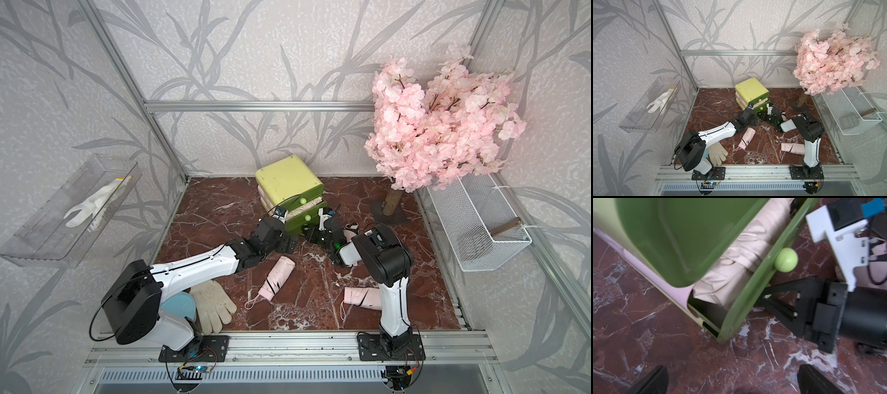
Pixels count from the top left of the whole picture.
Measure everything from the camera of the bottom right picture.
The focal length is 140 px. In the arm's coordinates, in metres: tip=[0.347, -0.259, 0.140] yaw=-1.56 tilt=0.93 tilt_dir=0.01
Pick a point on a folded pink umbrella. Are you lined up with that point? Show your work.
Folded pink umbrella: at (749, 250)
Spot straight below the gripper: (733, 369)
Offset right in the image ≈ 0.017 m
Offset up in the image ≈ 0.094 m
Image right, in the arm's axes = (cos(yaw), sin(yaw)) = (cos(-1.56), sin(-1.56)) = (0.011, -1.000)
Image up, in the arm's axes = (-sin(yaw), cos(yaw)) = (1.000, 0.011)
Move = offset right · image right + offset up · image up = 0.017 · (0.011, -1.000) + 0.094 · (1.000, 0.011) = (0.094, -0.016) m
Target = tip + move = (0.347, -0.259) + (0.094, -0.016) = (0.441, -0.275) m
Distance to move = √(0.094² + (-0.016)²) = 0.095 m
Lined up (within 0.02 m)? 0.095 ≥ 0.02, so no
